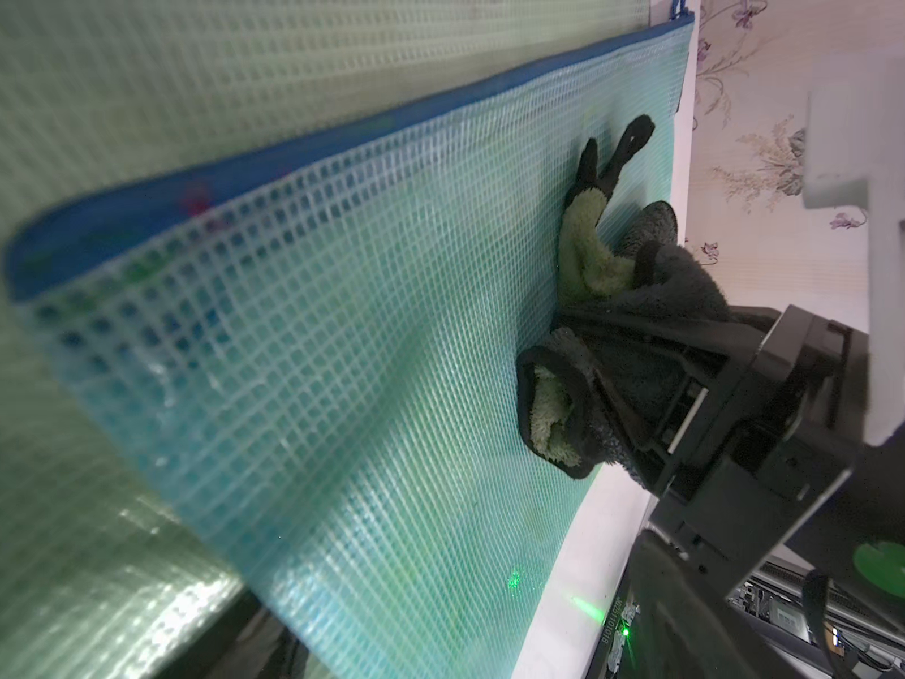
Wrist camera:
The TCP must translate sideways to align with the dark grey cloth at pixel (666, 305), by 0.07 m right.
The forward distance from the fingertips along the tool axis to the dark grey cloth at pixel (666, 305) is 0.07 m.
